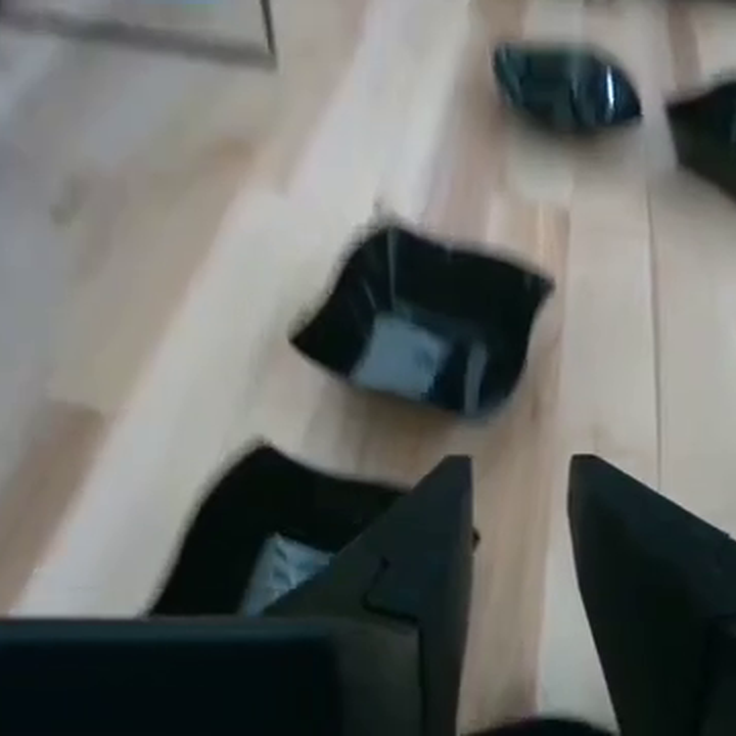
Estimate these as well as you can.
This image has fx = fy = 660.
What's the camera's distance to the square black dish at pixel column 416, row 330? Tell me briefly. Roughly 0.306 meters from the viewpoint.
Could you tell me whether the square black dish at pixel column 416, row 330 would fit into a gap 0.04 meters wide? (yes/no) No
